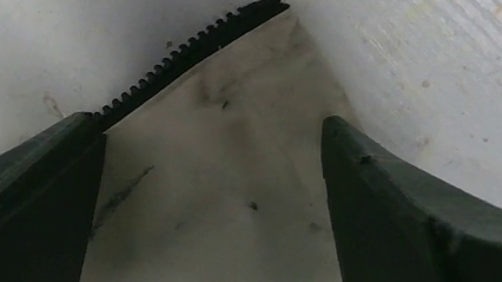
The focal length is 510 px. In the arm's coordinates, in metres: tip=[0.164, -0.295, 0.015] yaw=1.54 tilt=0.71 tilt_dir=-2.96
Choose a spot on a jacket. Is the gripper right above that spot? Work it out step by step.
Jacket: pixel (224, 179)
Spot straight below the gripper: (212, 120)
Offset right in the image ≈ 0.004 m
Offset up in the image ≈ -0.019 m
Image right, in the arm's axes = (cos(yaw), sin(yaw)) = (cos(1.54), sin(1.54)) = (0.031, 1.000)
Image up, in the arm's axes = (-sin(yaw), cos(yaw)) = (-1.000, 0.031)
Move = offset right * image right + offset up * image up = 0.004 * (0.031, 1.000) + (-0.019) * (-1.000, 0.031) = (0.019, 0.003) m
Target = tip + move = (0.164, -0.295) + (0.019, 0.003) = (0.183, -0.292) m
Length of the move = sqrt(0.019^2 + 0.003^2) = 0.019 m
Lined up (within 0.02 m)? 0.019 < 0.02, so yes
